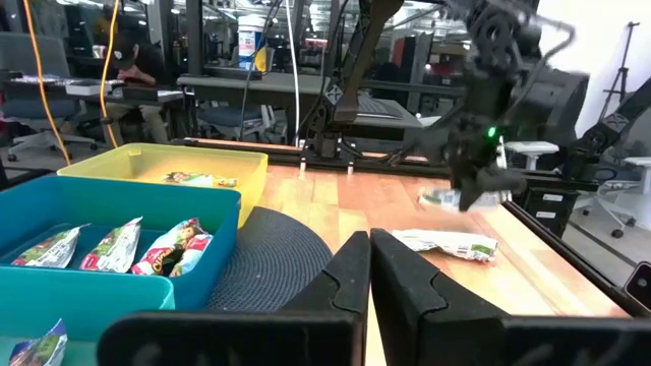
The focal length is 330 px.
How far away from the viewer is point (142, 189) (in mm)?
424

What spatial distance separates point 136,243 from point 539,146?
1693 mm

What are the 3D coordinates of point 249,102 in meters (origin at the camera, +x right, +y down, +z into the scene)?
(-0.252, -0.271, 1.055)

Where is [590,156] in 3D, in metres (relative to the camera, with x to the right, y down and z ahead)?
(0.597, -0.070, 0.742)

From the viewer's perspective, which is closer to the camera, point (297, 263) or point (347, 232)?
point (297, 263)

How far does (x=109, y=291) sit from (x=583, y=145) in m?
0.916

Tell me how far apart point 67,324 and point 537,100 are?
522 mm

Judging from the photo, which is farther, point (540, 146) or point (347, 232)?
point (540, 146)

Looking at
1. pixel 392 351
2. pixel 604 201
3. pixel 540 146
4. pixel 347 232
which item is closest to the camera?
pixel 392 351

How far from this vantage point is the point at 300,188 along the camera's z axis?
637mm

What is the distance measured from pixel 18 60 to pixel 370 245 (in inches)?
159.70

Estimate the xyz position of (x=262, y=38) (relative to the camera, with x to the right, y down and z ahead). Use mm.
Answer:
(-255, -578, 1277)

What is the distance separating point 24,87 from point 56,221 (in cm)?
230.4

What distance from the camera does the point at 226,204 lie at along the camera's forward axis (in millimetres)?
430

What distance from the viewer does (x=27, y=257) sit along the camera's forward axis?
1.063 feet

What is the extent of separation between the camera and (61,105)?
8.054 ft

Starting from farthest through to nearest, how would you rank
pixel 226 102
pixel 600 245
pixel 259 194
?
pixel 600 245 → pixel 226 102 → pixel 259 194

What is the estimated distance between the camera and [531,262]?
1.488ft

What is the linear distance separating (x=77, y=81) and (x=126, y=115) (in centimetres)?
33.4

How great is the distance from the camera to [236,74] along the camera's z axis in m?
1.130

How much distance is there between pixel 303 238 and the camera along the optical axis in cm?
45.9

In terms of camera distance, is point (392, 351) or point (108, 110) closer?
point (392, 351)

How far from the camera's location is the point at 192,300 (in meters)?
0.286
